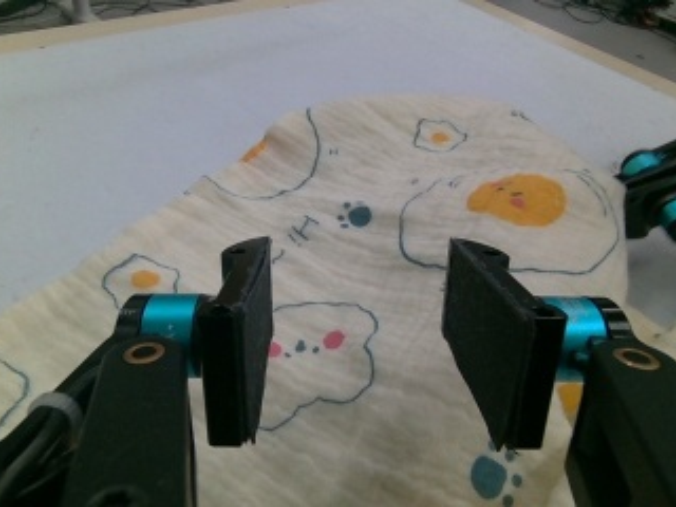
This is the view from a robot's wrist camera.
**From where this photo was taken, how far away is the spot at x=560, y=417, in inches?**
approx. 6.1 in

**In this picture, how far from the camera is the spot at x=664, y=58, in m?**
approx. 2.432 m

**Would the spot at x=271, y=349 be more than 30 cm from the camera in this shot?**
no

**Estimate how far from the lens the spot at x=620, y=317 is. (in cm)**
approx. 8.0 cm

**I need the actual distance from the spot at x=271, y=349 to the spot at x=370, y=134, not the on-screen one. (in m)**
approx. 0.146 m

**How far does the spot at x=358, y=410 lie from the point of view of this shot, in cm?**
approx. 15.6 cm

